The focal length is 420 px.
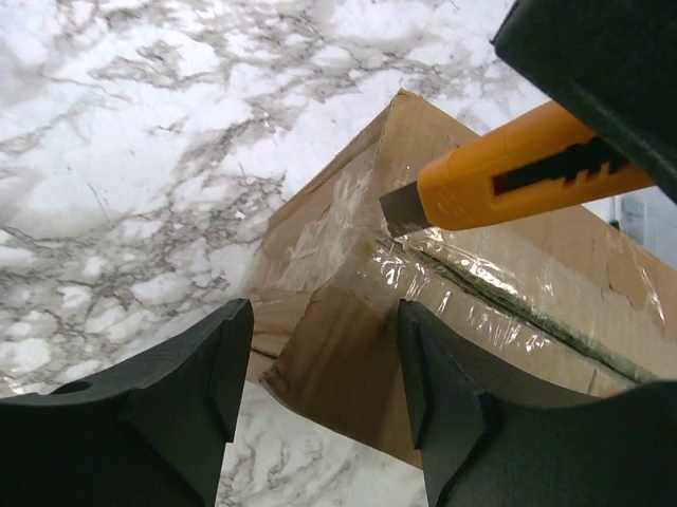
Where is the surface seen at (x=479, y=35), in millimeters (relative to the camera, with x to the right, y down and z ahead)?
(164, -266, 490)

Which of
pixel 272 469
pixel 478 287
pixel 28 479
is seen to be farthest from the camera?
pixel 272 469

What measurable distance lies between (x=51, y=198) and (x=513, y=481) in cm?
33.5

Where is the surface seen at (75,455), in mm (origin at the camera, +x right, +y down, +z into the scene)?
(-35, 26, 54)

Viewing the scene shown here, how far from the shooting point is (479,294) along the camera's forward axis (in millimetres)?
167

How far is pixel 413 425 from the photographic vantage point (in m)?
0.12

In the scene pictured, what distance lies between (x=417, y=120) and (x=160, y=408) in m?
0.15

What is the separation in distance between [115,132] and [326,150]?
0.17 m

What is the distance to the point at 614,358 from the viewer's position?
18.9 cm

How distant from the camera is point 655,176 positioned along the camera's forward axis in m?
0.06

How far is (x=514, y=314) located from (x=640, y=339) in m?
0.08

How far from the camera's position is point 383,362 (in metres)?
0.15

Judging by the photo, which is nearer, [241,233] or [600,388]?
[600,388]

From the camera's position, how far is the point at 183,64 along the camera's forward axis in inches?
13.48

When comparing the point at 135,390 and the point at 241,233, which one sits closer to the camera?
the point at 135,390

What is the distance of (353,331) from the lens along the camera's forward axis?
147mm

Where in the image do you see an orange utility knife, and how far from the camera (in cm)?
(508,174), 9.6 cm

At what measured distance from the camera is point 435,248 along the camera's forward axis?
0.16 meters
